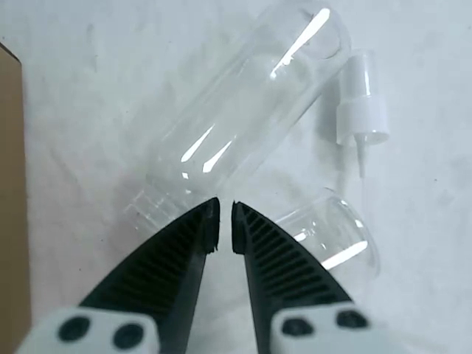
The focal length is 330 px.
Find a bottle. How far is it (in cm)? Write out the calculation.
Position in the image: (297, 47)
Edges: (201, 90), (270, 150)
Size in pixels = √((270 - 201)² + (150 - 90)²) = 91 px
Real size ≈ 4.7 cm
Distance from the camera = focal length × real size / size in pixels = 330 × 4.7 / 91 = 17.0 cm
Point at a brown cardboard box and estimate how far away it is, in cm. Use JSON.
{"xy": [15, 307], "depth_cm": 14.1}
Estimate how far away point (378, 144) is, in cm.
16.9
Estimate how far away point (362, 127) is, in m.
0.163
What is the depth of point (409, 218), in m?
0.164
